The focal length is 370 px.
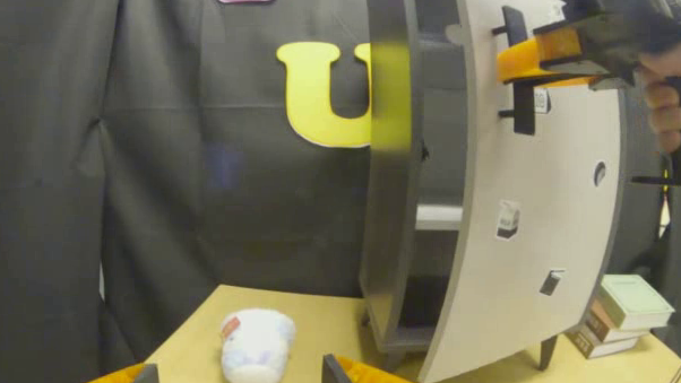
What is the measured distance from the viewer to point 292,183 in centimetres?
88.9

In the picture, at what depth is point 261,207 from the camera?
35.23 inches

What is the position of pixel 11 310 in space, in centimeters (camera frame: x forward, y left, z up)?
(52.2, 71.5, -32.9)

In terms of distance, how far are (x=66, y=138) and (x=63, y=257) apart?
348 millimetres

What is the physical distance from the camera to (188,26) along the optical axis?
0.843 metres

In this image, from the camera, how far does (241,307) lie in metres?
0.807

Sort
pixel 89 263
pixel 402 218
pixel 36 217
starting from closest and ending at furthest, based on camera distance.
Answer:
1. pixel 402 218
2. pixel 36 217
3. pixel 89 263

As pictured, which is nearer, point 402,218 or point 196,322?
point 402,218

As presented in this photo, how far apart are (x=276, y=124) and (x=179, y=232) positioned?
41.9cm

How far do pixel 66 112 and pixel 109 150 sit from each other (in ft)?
0.600

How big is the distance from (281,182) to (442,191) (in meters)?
0.391

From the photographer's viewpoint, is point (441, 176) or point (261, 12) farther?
point (261, 12)

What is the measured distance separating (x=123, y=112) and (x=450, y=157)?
834 millimetres

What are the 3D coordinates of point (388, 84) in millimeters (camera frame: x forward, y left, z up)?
(566, -86, 195)

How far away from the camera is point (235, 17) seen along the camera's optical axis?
858 millimetres

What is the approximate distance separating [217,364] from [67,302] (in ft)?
1.587

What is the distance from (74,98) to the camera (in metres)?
0.705

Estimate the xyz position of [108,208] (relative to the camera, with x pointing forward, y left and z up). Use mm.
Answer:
(846, 635, -58)

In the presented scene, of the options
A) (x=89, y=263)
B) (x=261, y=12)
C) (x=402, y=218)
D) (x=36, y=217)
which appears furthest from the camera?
(x=261, y=12)

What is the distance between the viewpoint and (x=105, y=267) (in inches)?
34.69

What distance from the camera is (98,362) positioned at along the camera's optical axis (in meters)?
0.769

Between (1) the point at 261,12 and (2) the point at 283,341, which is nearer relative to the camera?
(2) the point at 283,341

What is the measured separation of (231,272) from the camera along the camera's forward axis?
36.53 inches
